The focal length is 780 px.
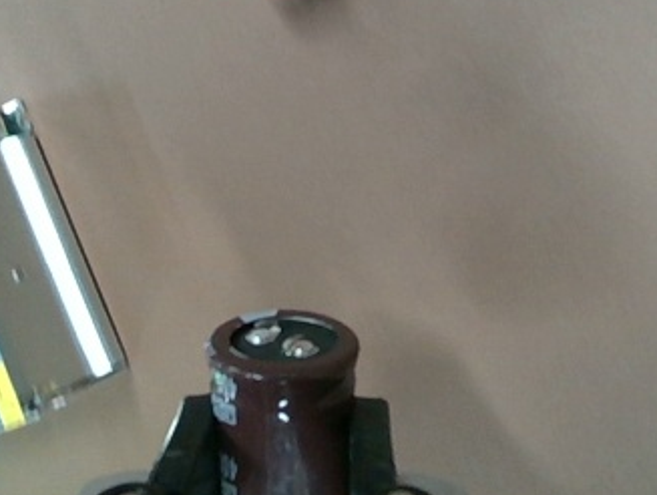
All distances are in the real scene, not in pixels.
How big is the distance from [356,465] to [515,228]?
77 mm

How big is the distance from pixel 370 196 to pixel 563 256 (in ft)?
0.17

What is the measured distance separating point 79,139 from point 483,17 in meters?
0.14

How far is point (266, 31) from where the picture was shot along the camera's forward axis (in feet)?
0.68

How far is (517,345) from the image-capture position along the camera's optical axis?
0.20m

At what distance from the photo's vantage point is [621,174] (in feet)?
0.57

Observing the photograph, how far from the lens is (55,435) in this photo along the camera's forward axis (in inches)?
11.36

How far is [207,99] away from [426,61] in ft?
0.22

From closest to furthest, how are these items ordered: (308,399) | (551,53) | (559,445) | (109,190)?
(308,399)
(551,53)
(559,445)
(109,190)

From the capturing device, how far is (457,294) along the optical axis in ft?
0.65

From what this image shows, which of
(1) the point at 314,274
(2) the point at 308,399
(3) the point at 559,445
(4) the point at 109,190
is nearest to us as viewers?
(2) the point at 308,399

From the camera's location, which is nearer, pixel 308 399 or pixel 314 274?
pixel 308 399

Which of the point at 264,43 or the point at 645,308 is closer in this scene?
the point at 645,308

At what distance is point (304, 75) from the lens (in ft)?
0.67

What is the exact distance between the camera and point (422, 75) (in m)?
0.19

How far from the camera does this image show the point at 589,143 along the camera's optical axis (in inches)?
6.88

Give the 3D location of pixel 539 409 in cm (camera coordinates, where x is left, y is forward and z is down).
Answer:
(-5.2, 19.6, 4.0)

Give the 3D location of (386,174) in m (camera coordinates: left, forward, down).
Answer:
(-0.015, 0.200, -0.019)

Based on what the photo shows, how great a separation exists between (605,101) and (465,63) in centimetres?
3.4

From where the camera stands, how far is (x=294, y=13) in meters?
0.20

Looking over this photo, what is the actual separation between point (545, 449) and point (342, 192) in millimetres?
83

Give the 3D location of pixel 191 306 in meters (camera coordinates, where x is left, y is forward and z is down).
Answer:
(0.042, 0.243, 0.018)

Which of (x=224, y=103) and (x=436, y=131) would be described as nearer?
(x=436, y=131)
